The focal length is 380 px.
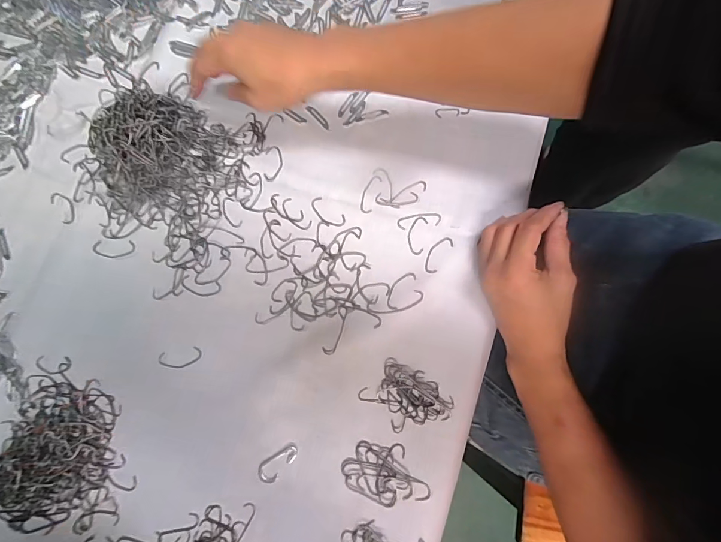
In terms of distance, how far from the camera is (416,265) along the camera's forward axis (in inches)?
14.07

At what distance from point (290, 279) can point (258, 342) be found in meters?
0.065

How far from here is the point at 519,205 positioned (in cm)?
36.3

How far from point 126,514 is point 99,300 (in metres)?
0.188

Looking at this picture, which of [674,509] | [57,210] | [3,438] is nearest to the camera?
[674,509]

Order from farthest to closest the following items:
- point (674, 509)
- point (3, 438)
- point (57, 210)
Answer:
1. point (57, 210)
2. point (3, 438)
3. point (674, 509)

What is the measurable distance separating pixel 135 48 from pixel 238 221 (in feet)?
0.762

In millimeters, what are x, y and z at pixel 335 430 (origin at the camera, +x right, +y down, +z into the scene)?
(-22, 138, 330)

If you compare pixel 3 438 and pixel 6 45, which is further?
pixel 6 45

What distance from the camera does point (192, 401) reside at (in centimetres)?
34.0

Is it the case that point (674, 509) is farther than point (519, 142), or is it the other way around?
point (519, 142)

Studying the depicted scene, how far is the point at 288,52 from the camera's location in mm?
286

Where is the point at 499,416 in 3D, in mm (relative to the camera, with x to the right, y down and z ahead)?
(145, 152, 396)

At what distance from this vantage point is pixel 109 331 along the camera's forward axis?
0.354m

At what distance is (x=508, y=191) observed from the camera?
0.367m

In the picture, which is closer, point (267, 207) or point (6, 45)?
point (267, 207)

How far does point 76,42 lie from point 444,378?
517mm

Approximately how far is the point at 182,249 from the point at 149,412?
15.0cm

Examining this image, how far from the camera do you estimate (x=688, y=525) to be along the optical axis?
0.916 ft

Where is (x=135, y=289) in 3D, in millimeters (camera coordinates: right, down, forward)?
(-213, 18, 360)

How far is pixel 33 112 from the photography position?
39.7cm

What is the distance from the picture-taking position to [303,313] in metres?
0.351

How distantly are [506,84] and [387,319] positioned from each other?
0.676ft
